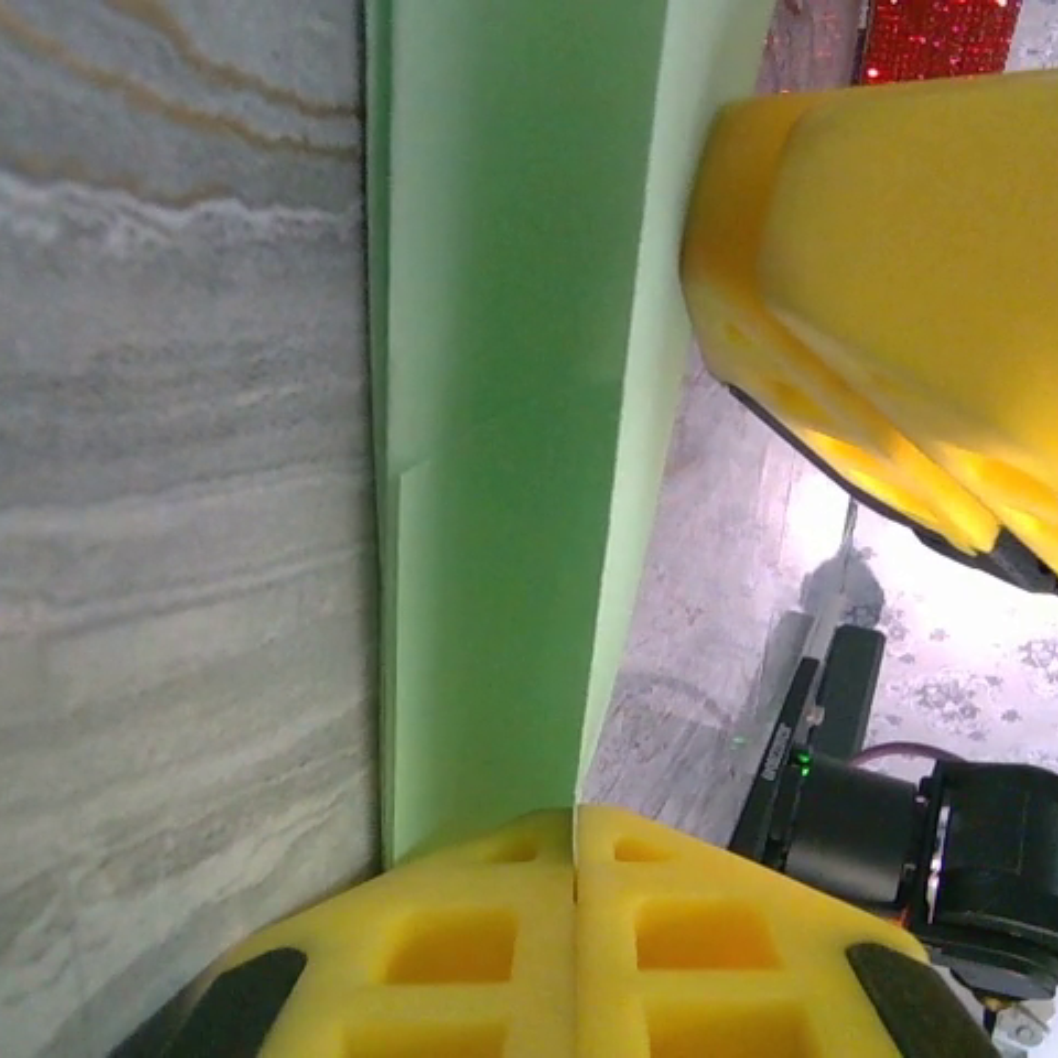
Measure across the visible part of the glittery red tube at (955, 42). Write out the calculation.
True span ≈ 3.8 cm
Edges: (862, 42), (1010, 42)
Apparent span = 1010 − 862 = 148 px
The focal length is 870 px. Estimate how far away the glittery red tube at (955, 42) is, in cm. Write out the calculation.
Distance from the camera = focal length × true span / apparent span = 870 × 3.8 / 148 = 22.3 cm
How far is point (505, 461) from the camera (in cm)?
6.9
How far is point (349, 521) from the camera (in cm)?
6.8
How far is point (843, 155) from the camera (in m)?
0.06
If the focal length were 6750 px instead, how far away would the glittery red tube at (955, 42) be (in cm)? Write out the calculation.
Distance from the camera = focal length × true span / apparent span = 6750 × 3.8 / 148 = 173.3 cm
